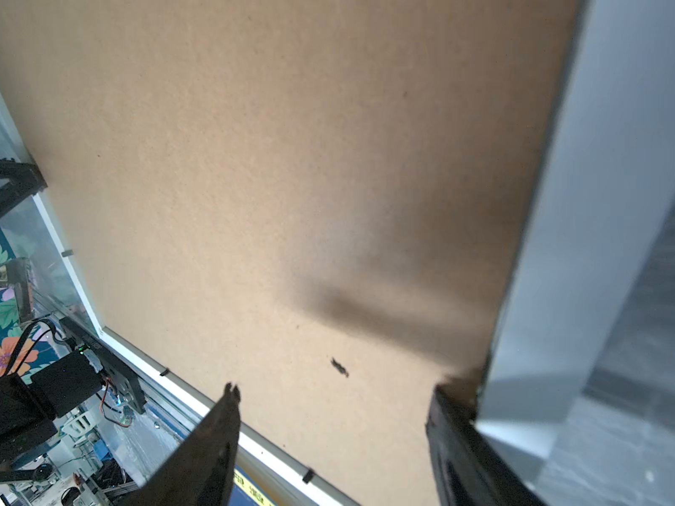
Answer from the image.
<question>Find the distance between the spot at (292, 219) and the camera. Use m. Answer in JSON.</question>
<answer>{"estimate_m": 0.097}</answer>
<question>Of the spot at (559, 466) and the spot at (487, 370), which one is farther from the camera? Answer in JSON.</question>
<answer>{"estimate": "spot at (559, 466)"}</answer>
<question>Camera distance of the spot at (313, 450) (m)? Answer in JSON.</question>
<answer>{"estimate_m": 0.156}</answer>
